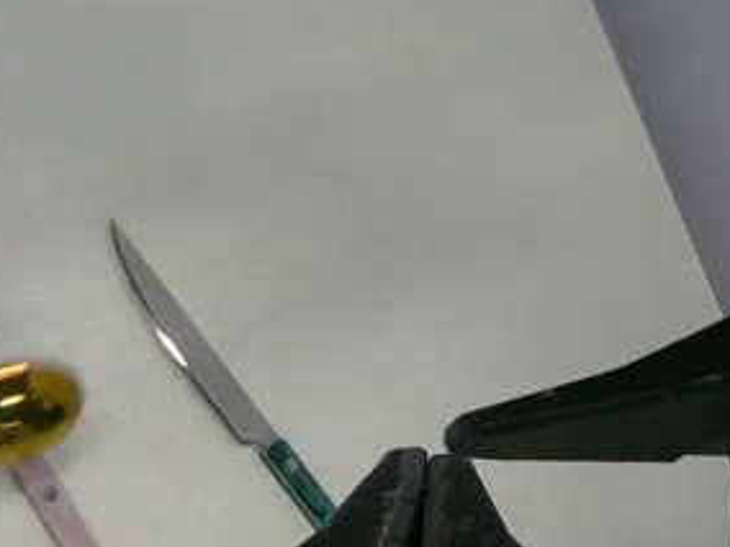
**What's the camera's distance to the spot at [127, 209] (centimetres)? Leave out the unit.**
45.0

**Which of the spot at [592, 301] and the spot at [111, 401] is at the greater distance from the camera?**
spot at [592, 301]

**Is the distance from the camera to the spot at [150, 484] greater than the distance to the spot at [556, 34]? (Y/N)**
N.

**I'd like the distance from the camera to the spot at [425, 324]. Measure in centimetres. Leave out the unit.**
53.3

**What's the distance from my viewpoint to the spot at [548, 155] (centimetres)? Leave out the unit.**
63.8

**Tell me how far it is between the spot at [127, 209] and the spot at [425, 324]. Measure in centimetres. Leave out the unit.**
16.7

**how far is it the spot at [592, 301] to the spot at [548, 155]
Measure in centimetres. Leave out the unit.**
9.7

